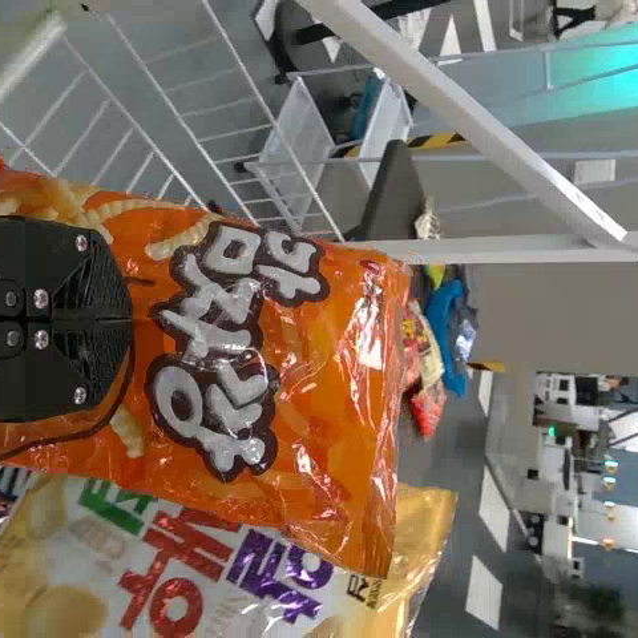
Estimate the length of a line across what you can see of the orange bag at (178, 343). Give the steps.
Actual span ≈ 9.5 cm
Endpoints: (146, 492), (207, 213)
Span in the image = √((207 − 146)² + (492 − 213)²) = 286 px
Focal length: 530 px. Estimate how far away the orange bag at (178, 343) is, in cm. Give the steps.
Distance from the camera = focal length × actual span ÷ span in the image = 530 × 9.5 ÷ 286 = 17.6 cm
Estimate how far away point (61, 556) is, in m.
0.283
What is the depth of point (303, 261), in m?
0.179
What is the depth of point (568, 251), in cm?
37.2
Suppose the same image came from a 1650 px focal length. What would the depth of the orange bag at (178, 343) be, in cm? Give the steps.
Distance from the camera = focal length × actual span ÷ span in the image = 1650 × 9.5 ÷ 286 = 54.8 cm
